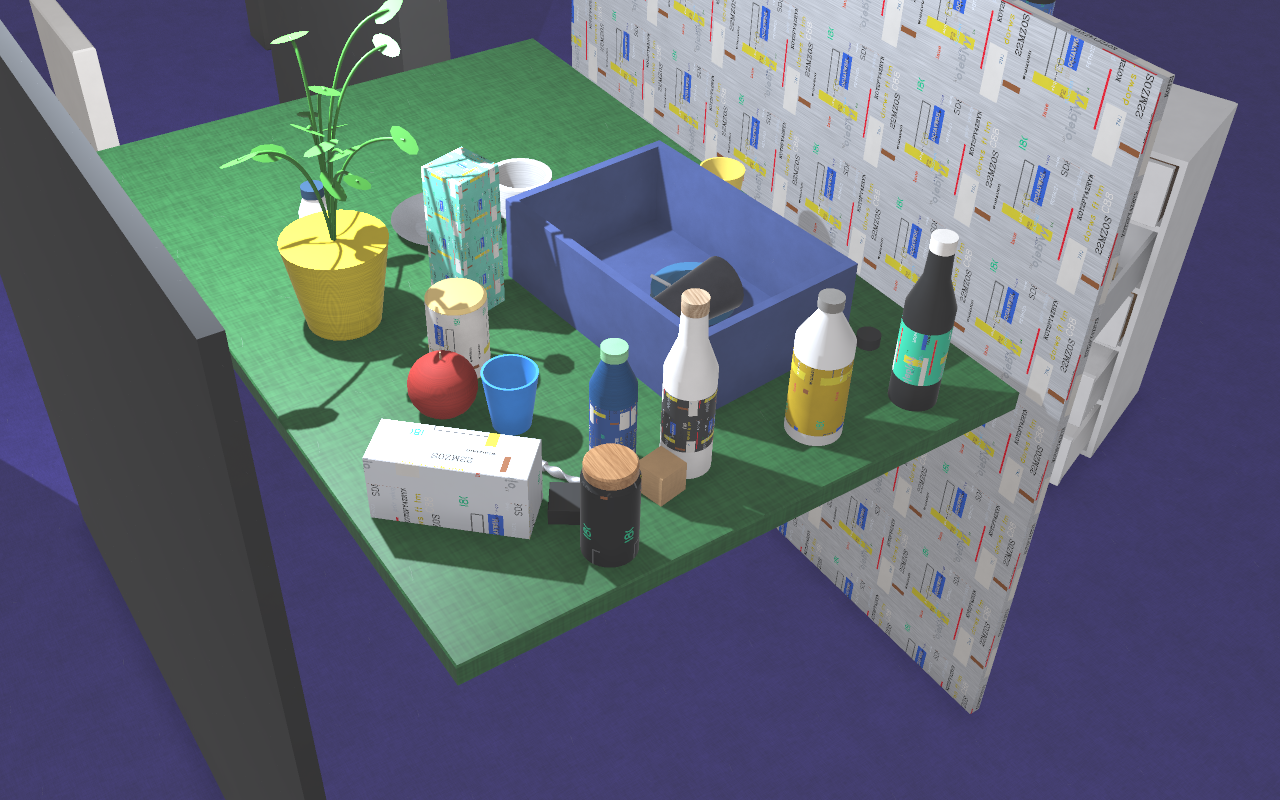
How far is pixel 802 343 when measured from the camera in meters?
1.48

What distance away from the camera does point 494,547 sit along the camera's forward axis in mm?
1414

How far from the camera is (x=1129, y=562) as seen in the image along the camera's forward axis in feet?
7.83

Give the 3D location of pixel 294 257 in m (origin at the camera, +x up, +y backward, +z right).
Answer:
(0.172, -1.606, -0.417)

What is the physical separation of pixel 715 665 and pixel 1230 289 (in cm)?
166.0

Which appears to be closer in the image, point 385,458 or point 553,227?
point 385,458

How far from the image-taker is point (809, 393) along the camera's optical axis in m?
1.51

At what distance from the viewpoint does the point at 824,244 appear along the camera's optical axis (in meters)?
1.66

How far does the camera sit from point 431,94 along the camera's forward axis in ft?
7.19

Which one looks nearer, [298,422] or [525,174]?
[298,422]

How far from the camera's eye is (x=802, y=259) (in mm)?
1692

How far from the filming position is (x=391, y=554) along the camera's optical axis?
4.601 feet

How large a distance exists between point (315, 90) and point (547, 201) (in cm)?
40.5

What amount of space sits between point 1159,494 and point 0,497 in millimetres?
2156

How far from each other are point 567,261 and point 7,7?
10.361 feet

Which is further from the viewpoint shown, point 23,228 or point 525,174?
point 525,174

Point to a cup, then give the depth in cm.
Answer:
(510, 392), 149.8 cm

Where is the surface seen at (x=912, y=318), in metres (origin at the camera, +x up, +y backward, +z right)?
(0.094, -1.530, 0.313)
